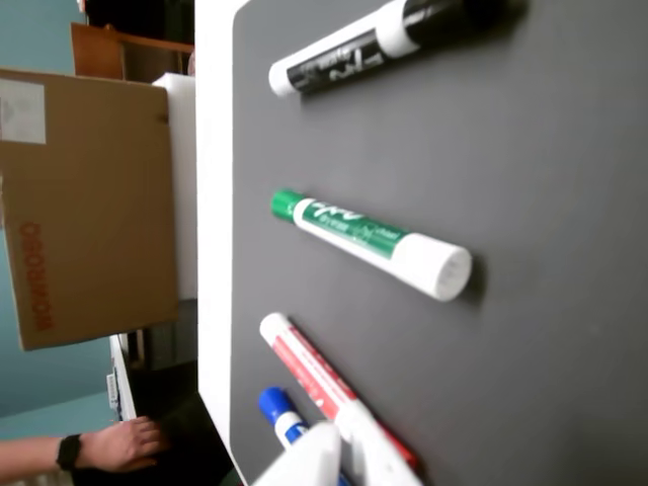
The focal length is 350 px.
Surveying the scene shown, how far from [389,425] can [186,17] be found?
3.248 meters

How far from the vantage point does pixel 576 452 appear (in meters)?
0.093

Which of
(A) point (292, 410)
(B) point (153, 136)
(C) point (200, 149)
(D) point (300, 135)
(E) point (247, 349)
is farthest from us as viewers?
(B) point (153, 136)

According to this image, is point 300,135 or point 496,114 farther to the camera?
point 300,135

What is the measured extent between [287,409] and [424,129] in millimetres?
183

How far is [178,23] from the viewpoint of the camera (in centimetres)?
262.7

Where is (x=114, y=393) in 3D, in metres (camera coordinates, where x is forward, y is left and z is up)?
(2.413, 1.412, -0.990)

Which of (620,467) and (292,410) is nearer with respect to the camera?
(620,467)

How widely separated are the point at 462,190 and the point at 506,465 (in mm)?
89

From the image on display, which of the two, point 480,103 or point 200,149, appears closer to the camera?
point 480,103

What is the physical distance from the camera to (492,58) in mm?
106

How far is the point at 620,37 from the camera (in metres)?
0.079

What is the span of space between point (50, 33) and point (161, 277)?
8.981 feet

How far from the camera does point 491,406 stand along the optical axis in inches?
4.48

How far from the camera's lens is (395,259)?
0.397 feet

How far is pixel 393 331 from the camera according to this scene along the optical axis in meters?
0.149

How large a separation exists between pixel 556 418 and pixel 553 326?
26 millimetres

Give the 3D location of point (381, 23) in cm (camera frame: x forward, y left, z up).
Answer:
(11.9, -2.0, 7.6)

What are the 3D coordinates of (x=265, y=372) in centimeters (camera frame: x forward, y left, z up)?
(26.5, 4.2, -9.3)

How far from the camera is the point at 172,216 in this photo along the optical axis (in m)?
0.634

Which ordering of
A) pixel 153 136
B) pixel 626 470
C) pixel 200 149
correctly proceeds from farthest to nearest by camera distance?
pixel 153 136 → pixel 200 149 → pixel 626 470

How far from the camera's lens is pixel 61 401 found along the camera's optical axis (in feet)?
8.826

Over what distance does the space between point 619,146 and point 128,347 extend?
9.027 ft
